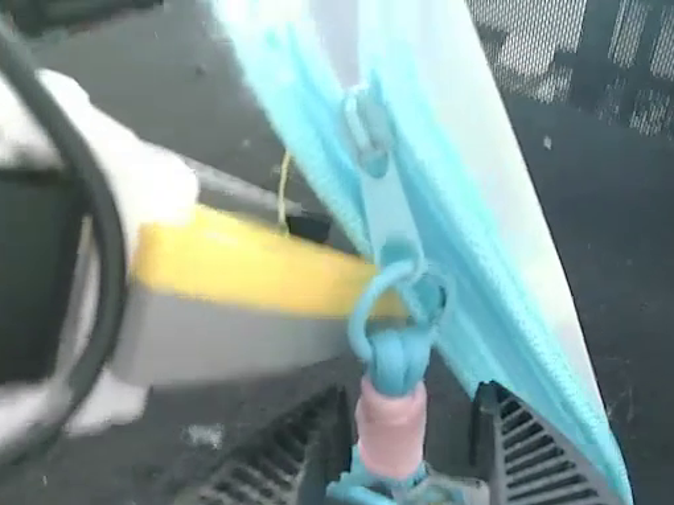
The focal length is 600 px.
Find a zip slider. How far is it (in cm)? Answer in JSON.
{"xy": [394, 234], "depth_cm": 12.1}
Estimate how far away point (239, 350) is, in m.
0.093
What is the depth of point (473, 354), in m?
0.156
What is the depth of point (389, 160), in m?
0.115
